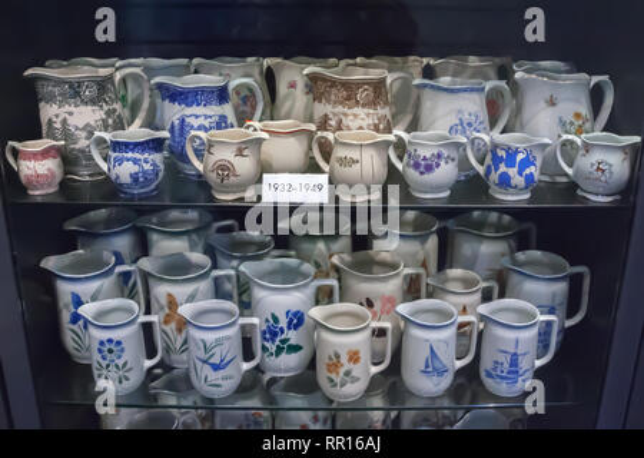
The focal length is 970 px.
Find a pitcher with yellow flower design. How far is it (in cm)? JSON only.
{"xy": [178, 292], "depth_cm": 126.7}
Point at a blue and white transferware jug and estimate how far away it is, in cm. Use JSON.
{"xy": [284, 311], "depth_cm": 124.3}
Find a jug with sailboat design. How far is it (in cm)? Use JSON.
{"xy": [432, 345], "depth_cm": 121.6}
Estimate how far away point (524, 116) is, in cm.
124.4
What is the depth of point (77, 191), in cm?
121.9
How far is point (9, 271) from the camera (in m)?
1.180
